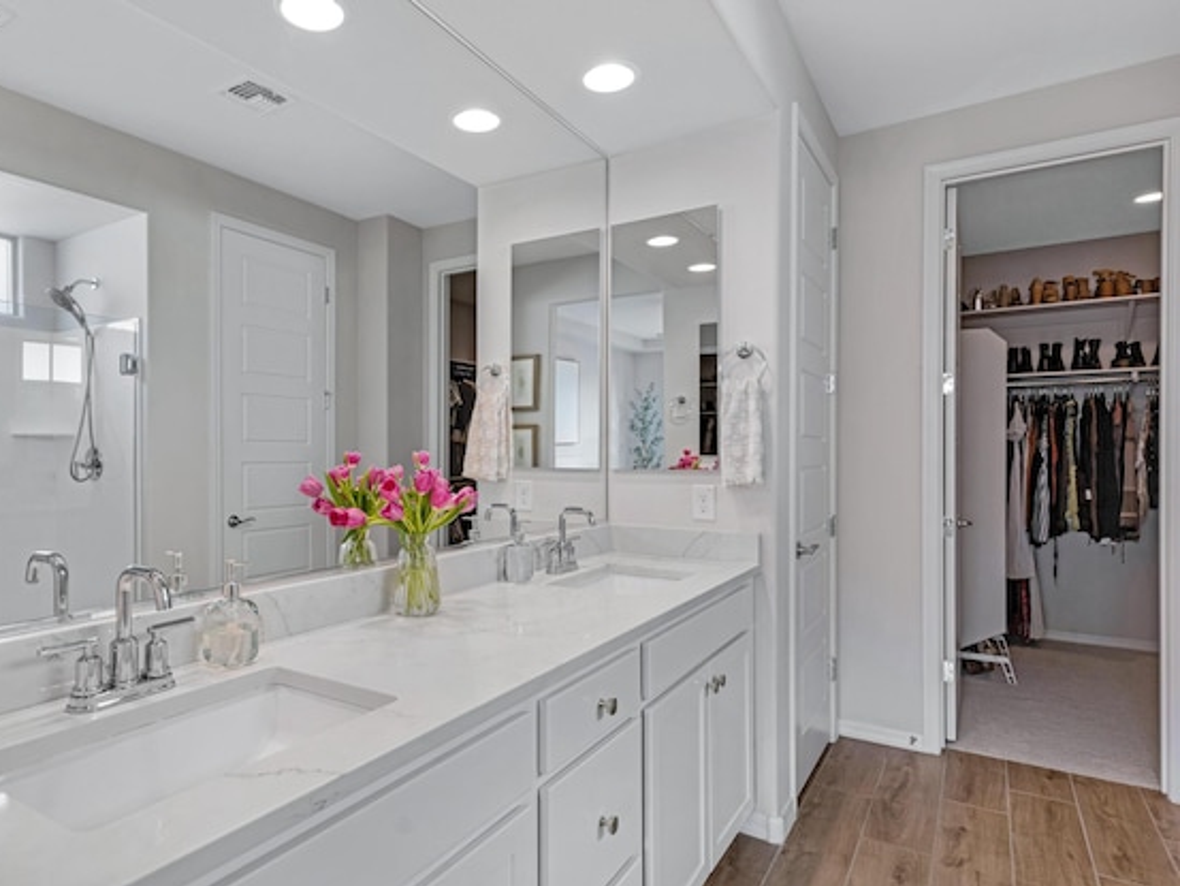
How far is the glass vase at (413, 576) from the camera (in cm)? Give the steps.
Endpoints: (416, 536), (416, 616)
Physical size ≈ 18.4 cm
Size in the image = 616 − 536 = 80 px
Focal length ≈ 740 px
Distance from the camera = focal length × physical size / size in the image = 740 × 18.4 / 80 = 170.2 cm
